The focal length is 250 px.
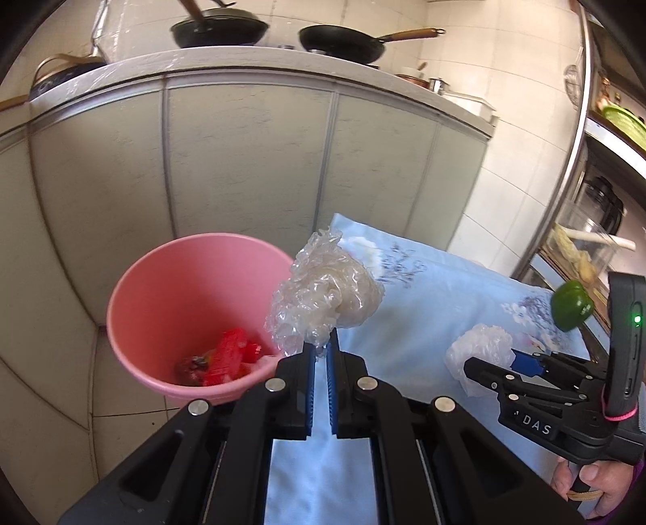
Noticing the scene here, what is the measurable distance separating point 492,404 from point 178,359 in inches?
17.00

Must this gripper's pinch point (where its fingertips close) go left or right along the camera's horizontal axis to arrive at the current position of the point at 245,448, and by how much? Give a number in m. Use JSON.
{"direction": "left", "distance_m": 0.019}

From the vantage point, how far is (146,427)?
44.3 centimetres

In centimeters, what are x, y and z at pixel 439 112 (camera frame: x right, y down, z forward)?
(38.3, -52.6, 61.5)

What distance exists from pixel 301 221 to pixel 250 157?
24.3 centimetres

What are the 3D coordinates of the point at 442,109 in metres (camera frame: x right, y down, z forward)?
(0.390, -0.529, 0.602)

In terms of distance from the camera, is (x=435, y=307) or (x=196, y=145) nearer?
(x=435, y=307)

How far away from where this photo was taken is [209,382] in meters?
0.28

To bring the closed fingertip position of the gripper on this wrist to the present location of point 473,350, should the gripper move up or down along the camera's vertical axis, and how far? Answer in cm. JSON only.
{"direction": "down", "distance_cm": 2.9}

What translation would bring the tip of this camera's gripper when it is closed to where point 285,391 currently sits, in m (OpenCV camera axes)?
(-0.011, 0.004, -0.055)

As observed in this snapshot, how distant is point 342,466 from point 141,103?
0.64 m

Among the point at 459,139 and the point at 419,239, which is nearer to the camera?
the point at 459,139

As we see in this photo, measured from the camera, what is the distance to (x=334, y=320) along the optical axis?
4.50 inches

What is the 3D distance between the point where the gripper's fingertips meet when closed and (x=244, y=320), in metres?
0.28

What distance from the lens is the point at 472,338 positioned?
7.23 inches

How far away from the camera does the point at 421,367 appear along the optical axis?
0.22 m

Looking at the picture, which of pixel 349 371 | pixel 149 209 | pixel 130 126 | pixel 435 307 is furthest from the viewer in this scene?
pixel 149 209

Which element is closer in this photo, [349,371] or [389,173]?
[349,371]

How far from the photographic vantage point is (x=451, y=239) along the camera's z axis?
112.3cm

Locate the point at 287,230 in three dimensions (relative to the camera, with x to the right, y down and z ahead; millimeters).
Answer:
(-95, -124, 697)

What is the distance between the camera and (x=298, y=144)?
543mm

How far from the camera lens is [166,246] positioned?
27.5 centimetres

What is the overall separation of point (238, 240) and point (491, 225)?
1.06 meters

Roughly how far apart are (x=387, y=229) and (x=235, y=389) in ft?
2.66

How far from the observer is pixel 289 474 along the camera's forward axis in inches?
4.94

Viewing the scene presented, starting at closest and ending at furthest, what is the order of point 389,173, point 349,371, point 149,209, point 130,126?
1. point 349,371
2. point 130,126
3. point 149,209
4. point 389,173

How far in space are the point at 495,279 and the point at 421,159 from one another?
551 millimetres
